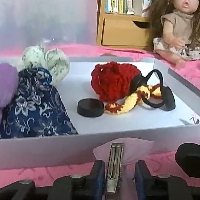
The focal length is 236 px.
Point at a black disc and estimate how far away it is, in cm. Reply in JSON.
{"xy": [90, 108], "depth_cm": 28.3}
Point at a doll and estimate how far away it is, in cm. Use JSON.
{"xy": [181, 27], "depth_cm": 55.8}
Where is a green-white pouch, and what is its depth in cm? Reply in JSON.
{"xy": [50, 60], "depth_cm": 31.7}
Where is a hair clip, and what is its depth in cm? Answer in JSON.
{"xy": [114, 177], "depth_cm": 14.4}
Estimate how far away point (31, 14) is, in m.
0.471
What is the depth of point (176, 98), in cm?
36.5
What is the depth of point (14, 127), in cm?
20.9
